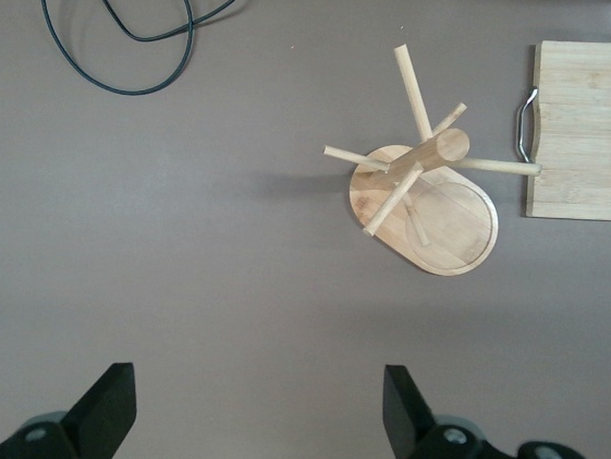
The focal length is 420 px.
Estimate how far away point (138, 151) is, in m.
0.604
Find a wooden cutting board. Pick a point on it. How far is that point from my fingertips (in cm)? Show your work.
Where the fingertips would meet: pixel (259, 390), depth ≈ 16.4 cm
Wooden cutting board: pixel (578, 124), depth ≈ 57.1 cm
Ahead = object depth - fingertip depth = 57.1 - 16.4 = 40.7 cm
Right of the fingertips ≈ 41.0 cm
Down from the fingertips ≈ -20.6 cm
Distance = √(ahead² + right² + down²) = √(40.7² + 41.0² + (-20.6)²) = 61.3 cm
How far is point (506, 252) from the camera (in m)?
0.593
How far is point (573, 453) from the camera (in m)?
0.097
